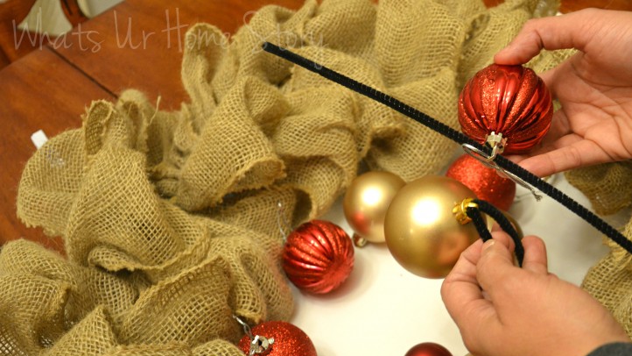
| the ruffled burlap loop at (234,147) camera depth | 65.1 cm |
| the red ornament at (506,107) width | 5.5 cm |
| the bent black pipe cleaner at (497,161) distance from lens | 58.5 cm |
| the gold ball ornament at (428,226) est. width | 6.2 cm |
